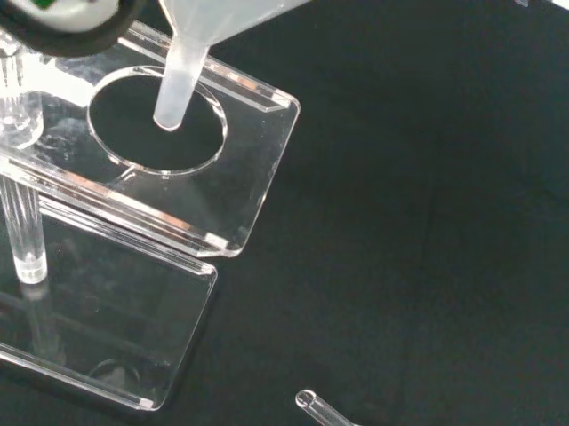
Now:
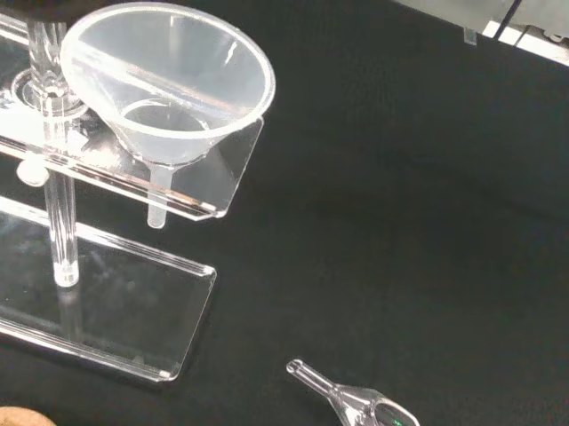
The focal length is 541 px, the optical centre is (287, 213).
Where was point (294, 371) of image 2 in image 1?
[306, 406]
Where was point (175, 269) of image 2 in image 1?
[167, 264]
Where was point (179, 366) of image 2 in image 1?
[165, 392]
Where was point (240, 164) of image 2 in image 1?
[266, 174]
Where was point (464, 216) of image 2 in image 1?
[510, 214]
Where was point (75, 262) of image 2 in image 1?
[42, 255]
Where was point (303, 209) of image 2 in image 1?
[324, 196]
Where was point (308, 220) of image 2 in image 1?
[330, 211]
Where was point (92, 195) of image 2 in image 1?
hidden
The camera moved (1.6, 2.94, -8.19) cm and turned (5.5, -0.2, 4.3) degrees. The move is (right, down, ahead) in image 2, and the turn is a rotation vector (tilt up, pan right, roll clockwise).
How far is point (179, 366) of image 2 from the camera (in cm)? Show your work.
Match in image 1: (165, 392)
Lens distortion: small
Without the rotation = (165, 392) rotated by (-5.5, 0.2, -4.3) degrees = (179, 461)
Shift in y = 461 − 366 = 95 px
Pixels from centre = 461 − 213 = 248 px
Depth = (focal length × move down − pixels from centre × move ahead) / shift = (541 × 2.94 − 248 × (-8.19)) / 95 = (1590.54 − (-2031.12)) / 95 = 3621.66 / 95 = 38.1 cm
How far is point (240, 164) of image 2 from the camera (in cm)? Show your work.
Match in image 1: (266, 174)
Lens distortion: small
Without the rotation = (266, 174) rotated by (-5.5, 0.2, -4.3) degrees = (267, 228)
Shift in y = 228 − 164 = 64 px
Pixels from centre = 228 − 213 = 15 px
Depth = (focal length × move down − pixels from centre × move ahead) / shift = (541 × 2.94 − 15 × (-8.19)) / 64 = (1590.54 − (-122.85)) / 64 = 1713.39 / 64 = 26.8 cm
